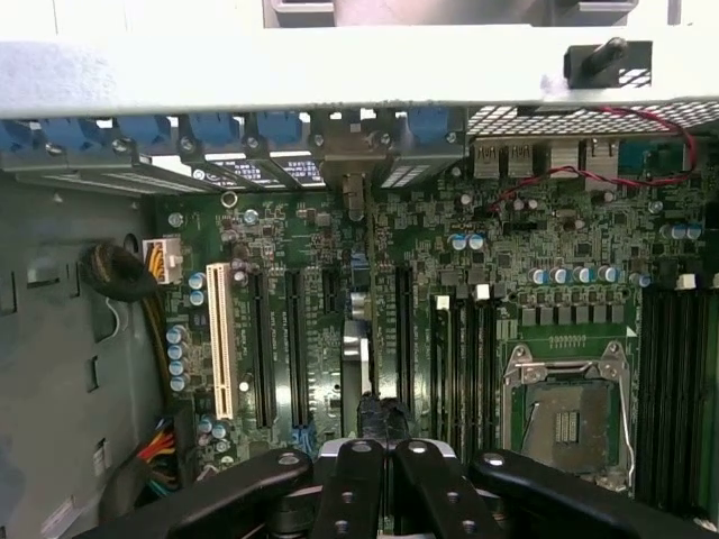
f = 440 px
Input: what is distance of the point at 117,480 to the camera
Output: 8 in
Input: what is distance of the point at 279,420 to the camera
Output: 10 in
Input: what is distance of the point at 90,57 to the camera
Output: 4 in
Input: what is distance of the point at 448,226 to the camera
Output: 10 in
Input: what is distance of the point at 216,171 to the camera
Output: 6 in
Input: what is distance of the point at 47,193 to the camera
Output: 7 in
